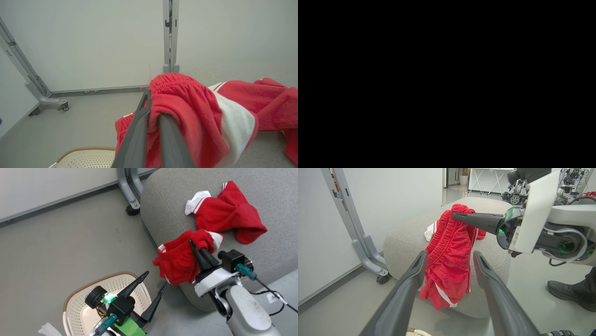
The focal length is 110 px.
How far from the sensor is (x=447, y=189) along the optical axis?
13.352ft

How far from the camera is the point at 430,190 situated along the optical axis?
1.114 m

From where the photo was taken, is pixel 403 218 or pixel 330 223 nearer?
pixel 330 223

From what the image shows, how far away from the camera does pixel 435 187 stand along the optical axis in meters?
1.170

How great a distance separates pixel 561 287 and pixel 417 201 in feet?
3.915

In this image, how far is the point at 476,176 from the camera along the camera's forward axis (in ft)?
10.891

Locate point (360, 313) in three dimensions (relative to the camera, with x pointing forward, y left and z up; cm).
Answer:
(52.5, 41.7, -31.1)

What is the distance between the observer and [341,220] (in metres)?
0.547

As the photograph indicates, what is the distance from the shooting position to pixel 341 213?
0.543m

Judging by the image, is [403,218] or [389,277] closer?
[389,277]

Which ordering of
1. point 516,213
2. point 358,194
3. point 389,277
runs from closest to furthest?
point 516,213, point 358,194, point 389,277

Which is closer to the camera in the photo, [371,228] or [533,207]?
[533,207]

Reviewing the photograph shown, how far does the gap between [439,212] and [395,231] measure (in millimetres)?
280

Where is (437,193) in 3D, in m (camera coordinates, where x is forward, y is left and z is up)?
(1.220, 0.109, 0.589)

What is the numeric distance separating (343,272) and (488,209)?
96.1 cm

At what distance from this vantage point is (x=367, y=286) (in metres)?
0.649

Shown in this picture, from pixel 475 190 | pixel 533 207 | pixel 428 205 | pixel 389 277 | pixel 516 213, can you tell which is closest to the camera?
pixel 533 207

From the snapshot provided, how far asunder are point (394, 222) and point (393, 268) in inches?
17.79

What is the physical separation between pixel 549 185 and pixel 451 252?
14.5 cm

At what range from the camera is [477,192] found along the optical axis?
3612 millimetres

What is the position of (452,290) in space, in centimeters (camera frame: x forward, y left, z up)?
(20.9, -0.9, -7.6)

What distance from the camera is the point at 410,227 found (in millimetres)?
513

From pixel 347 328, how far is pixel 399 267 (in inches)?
13.98
